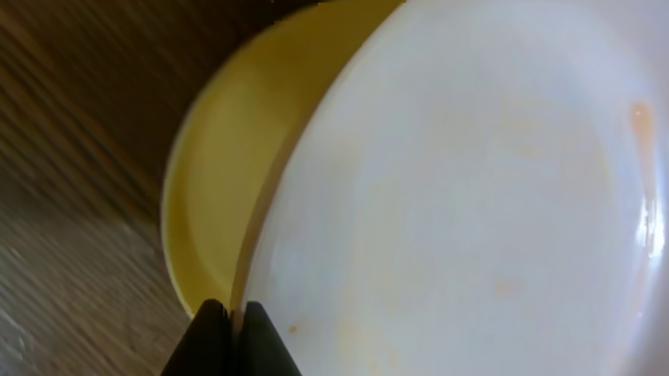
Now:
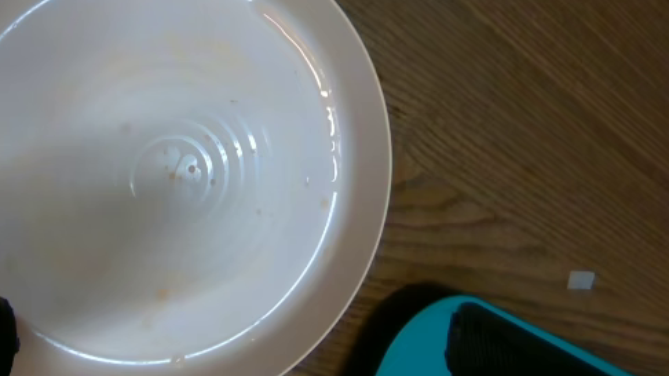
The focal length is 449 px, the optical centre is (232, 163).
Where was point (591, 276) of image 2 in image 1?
out of view
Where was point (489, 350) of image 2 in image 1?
on the gripper
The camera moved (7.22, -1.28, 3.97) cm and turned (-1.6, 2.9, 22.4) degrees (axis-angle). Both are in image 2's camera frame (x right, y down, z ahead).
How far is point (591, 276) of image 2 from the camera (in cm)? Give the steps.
Same point in image 1: out of view, so can't triangulate
Depth ≈ 30.6 cm
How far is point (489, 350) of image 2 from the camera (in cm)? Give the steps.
Same point in image 1: it moves with the camera, so can't triangulate
Depth ≈ 8.1 cm
